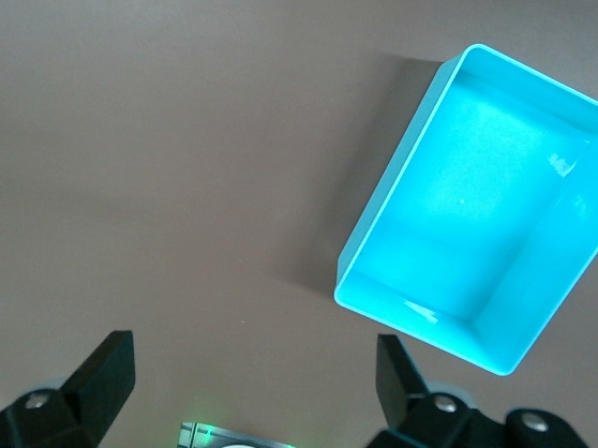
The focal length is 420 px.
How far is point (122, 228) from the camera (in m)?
0.585
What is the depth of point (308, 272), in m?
0.587
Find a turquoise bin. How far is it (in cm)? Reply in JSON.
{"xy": [499, 196], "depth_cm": 55.0}
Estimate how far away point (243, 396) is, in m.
0.639
